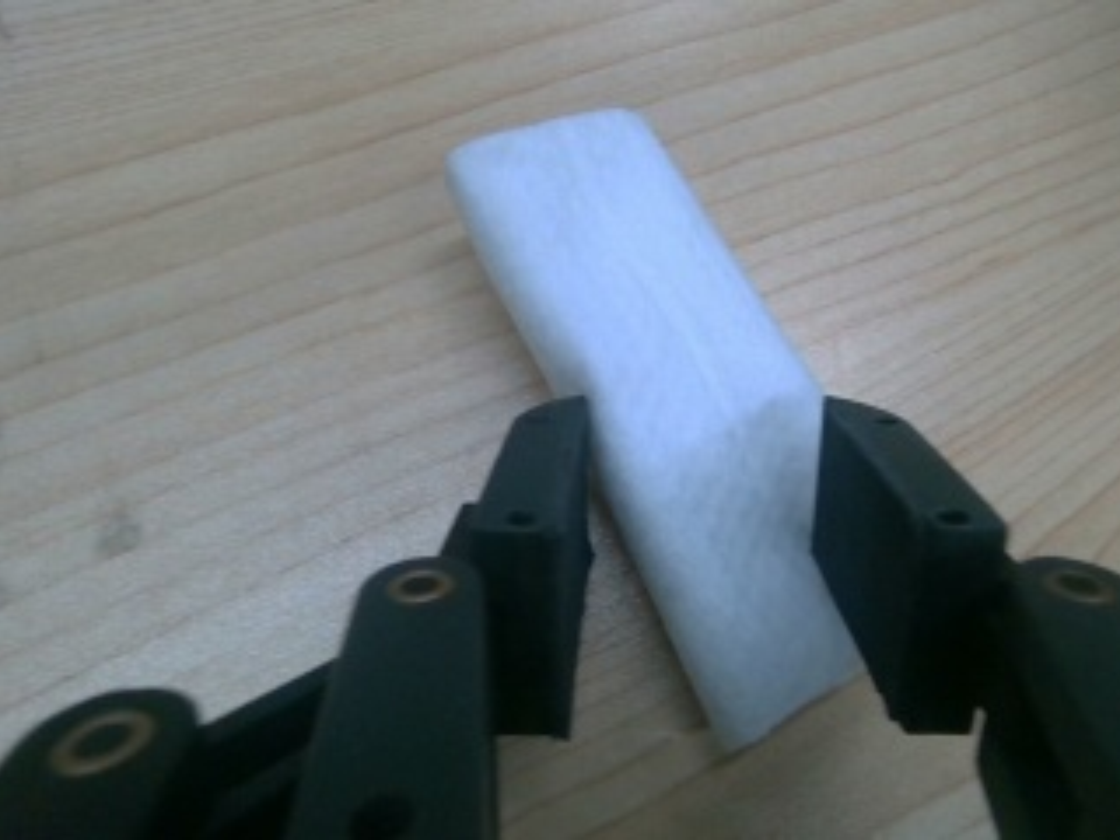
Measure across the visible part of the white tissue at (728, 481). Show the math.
Physical span: about 9.2 cm
Edges: (550, 123), (829, 684)
Span in the image = sqrt((829 - 550)^2 + (684 - 123)^2) = 627 px
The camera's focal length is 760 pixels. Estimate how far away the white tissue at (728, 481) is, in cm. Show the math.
Distance = focal length * physical span / span in the image = 760 * 9.2 / 627 = 11.2 cm
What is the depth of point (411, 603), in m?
0.065
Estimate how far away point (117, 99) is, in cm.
12.8
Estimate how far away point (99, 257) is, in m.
0.118
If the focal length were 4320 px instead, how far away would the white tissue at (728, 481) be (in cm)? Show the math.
Distance = focal length * physical span / span in the image = 4320 * 9.2 / 627 = 63.4 cm
